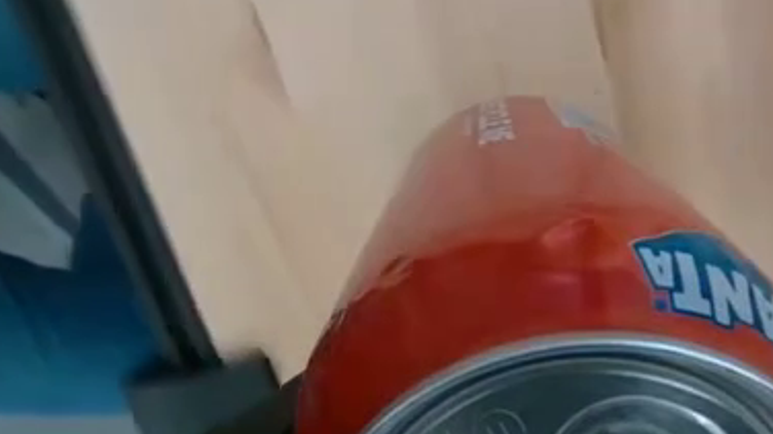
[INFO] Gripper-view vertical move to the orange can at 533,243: up
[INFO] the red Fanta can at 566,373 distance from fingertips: 4.8 centimetres
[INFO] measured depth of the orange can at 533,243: 6.8 centimetres
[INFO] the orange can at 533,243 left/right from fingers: 0.6 centimetres to the left
